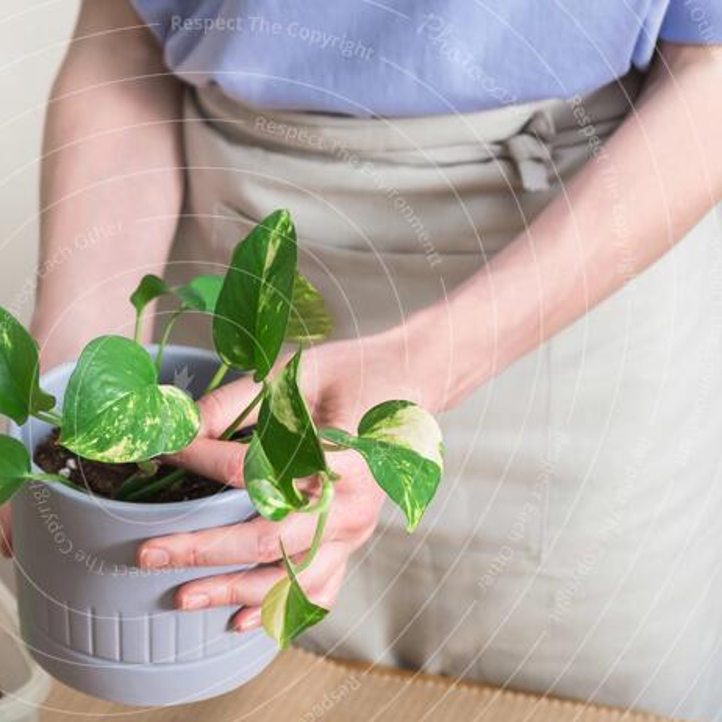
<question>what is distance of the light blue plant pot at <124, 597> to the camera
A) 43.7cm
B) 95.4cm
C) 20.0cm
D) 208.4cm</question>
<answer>B)</answer>
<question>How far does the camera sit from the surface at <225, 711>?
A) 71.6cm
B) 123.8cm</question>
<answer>B)</answer>
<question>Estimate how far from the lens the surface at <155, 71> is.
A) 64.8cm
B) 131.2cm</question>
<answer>B)</answer>
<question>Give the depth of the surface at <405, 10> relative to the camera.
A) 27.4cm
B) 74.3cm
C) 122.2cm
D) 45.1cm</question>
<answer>C)</answer>
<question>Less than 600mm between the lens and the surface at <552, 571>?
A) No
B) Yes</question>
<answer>A)</answer>
